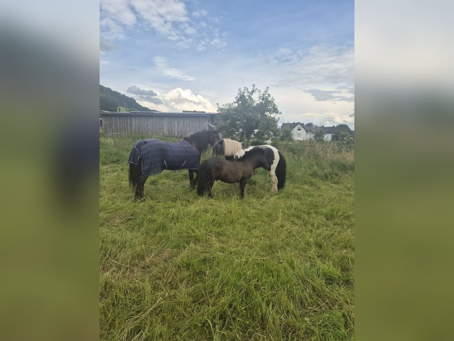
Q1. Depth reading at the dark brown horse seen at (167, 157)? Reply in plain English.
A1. Relative to the camera, the dark brown horse seen at (167, 157) sits at a depth of 4.62 m.

